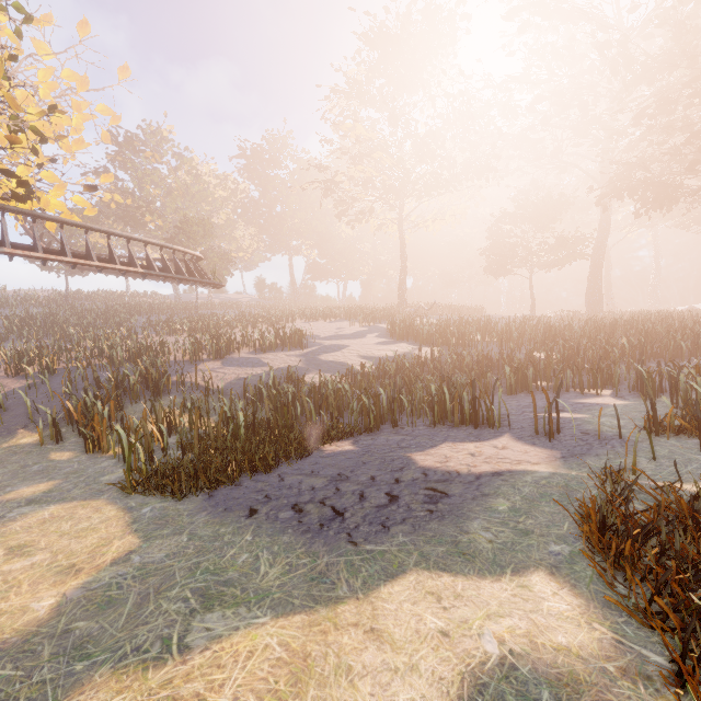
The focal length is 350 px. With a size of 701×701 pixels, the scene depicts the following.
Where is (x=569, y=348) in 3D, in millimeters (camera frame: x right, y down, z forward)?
(10267, -77, 16469)

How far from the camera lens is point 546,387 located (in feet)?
43.7

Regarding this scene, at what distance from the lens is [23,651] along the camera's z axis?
2.84m

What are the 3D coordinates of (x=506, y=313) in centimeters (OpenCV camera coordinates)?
(2726, -641, 6122)

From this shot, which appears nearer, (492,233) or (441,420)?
(441,420)

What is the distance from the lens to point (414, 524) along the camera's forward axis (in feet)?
14.2

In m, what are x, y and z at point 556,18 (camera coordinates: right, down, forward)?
(16.00, -25.76, 27.16)

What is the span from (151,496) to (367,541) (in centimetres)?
398

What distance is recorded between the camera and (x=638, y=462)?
5.66 meters

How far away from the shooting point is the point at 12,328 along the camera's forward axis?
28078 millimetres

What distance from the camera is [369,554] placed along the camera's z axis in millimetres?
3773

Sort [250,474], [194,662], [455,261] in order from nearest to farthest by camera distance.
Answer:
[194,662] < [250,474] < [455,261]

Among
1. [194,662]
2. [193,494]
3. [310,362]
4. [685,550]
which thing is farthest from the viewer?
[310,362]

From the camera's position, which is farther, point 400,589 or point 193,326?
point 193,326

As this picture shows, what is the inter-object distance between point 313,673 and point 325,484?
332 cm

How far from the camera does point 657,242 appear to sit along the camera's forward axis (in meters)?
56.0

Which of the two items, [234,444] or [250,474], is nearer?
[250,474]

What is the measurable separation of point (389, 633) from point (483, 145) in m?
37.4

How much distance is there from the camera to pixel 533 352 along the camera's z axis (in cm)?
1677

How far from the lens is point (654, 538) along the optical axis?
3.69 m

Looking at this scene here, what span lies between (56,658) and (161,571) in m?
1.07

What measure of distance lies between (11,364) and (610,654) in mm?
25372

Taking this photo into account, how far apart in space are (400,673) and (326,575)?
1210 millimetres
